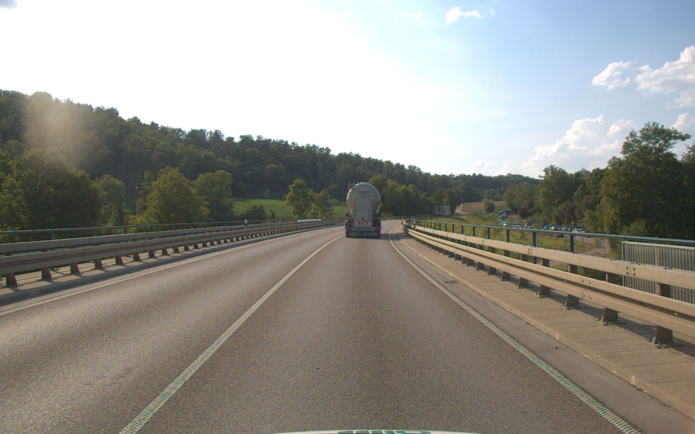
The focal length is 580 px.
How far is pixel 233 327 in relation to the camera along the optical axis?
7236mm

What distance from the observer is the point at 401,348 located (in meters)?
6.25

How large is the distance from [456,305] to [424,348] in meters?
3.02

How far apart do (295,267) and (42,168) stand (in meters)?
43.1

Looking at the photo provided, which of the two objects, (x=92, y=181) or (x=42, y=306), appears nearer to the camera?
(x=42, y=306)

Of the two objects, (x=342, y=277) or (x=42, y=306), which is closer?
(x=42, y=306)

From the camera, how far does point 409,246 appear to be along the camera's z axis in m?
25.7

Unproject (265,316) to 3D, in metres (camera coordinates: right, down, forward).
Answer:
(-1.20, 1.34, 7.96)

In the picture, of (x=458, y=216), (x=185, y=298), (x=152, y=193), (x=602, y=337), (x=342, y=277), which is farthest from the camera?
(x=152, y=193)

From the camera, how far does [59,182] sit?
165 feet

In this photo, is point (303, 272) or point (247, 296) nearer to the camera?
point (247, 296)

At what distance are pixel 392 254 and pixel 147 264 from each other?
822cm

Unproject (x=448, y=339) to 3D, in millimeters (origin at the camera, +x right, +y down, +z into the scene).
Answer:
(1080, 1367, 6648)

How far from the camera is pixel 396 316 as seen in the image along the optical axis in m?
8.14

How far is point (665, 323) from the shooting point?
6.53 m

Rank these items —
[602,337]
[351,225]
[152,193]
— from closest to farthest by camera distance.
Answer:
[602,337]
[351,225]
[152,193]

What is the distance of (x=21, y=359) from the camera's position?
5.60 meters

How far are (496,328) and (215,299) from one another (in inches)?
179

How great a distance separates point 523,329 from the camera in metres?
7.35

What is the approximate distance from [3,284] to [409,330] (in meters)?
7.93

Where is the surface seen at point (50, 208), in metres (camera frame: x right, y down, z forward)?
(-25.68, -0.43, 49.52)

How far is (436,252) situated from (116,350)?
570 inches

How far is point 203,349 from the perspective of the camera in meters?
6.06
